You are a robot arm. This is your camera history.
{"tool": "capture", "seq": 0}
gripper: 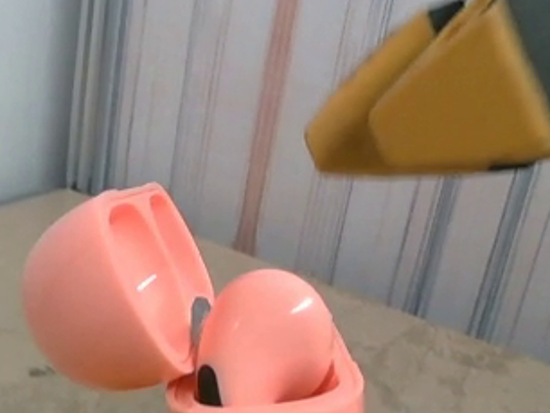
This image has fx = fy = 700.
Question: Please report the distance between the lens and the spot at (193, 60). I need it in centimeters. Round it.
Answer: It's 86 centimeters away.

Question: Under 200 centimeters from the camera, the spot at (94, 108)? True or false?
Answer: True.

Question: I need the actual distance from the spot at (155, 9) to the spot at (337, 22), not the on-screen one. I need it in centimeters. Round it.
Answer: Approximately 24 centimeters.

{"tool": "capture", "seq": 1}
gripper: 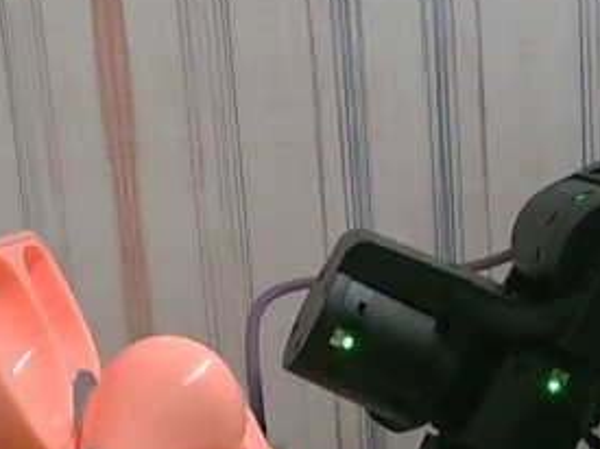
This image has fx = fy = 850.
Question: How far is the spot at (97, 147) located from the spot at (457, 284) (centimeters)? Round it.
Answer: Approximately 54 centimeters.

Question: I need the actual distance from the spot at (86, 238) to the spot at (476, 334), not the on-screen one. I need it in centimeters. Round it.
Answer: It comes to 56 centimeters.

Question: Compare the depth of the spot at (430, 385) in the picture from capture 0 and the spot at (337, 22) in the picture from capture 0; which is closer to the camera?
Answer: The spot at (430, 385) in the picture from capture 0, it seems.

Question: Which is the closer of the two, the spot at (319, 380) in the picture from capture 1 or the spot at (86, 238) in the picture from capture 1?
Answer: The spot at (319, 380) in the picture from capture 1 is nearer.

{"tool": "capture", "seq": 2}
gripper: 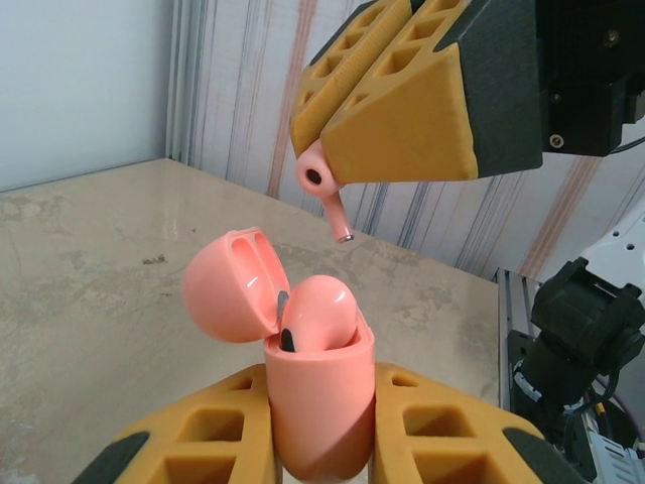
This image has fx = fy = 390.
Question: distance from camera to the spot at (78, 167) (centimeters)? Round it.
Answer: That's 76 centimeters.

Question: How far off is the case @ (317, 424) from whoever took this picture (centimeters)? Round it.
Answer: The depth is 7 centimeters.

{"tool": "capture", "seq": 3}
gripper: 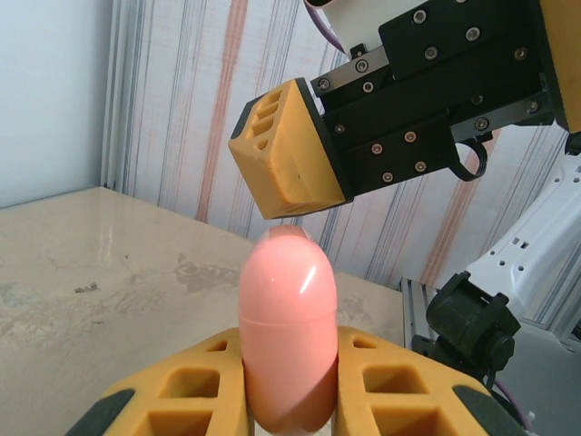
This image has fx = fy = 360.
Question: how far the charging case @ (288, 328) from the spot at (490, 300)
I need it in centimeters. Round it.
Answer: Straight line: 39 centimeters.

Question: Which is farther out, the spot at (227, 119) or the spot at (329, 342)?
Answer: The spot at (227, 119) is more distant.

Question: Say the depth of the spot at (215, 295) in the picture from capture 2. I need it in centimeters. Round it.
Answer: The depth is 7 centimeters.

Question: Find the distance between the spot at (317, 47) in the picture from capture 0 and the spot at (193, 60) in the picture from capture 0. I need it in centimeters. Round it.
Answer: 16 centimeters or so.

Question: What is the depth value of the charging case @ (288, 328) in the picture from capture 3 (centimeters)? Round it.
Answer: 7 centimeters.

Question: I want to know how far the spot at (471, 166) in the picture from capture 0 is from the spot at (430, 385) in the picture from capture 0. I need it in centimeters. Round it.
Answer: Close to 47 centimeters.

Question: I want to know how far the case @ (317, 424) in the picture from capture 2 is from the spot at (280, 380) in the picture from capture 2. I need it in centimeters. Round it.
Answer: Straight line: 1 centimeter.

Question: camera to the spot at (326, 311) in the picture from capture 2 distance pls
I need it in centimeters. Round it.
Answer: Estimated at 7 centimeters.

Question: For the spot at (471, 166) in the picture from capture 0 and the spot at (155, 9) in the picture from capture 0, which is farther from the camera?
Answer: The spot at (155, 9) in the picture from capture 0 lies farther out.

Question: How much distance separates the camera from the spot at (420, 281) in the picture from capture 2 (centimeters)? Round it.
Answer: Depth: 61 centimeters.

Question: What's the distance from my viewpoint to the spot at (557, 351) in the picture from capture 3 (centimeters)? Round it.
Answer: Maybe 62 centimeters.

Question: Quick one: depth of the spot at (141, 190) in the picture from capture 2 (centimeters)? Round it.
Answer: Roughly 68 centimeters from the viewpoint.

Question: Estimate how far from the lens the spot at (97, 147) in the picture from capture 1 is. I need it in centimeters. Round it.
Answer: Depth: 82 centimeters.

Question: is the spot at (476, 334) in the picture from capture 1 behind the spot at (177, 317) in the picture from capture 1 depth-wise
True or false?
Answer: False.

